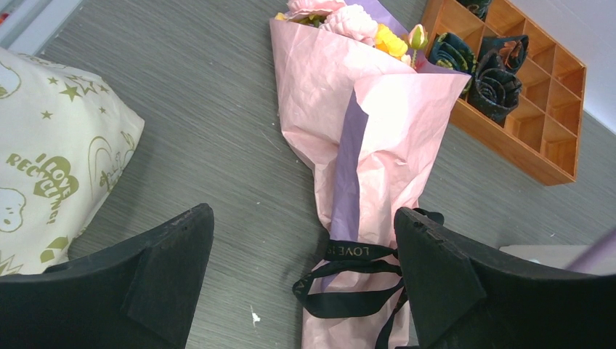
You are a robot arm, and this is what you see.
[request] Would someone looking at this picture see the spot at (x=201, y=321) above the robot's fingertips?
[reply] No.
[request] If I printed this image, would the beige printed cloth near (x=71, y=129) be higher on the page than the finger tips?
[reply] Yes.
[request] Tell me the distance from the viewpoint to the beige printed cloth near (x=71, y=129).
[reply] Somewhere near 24.8 cm.
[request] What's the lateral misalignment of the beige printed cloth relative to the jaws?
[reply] Maybe 18.6 cm to the left.
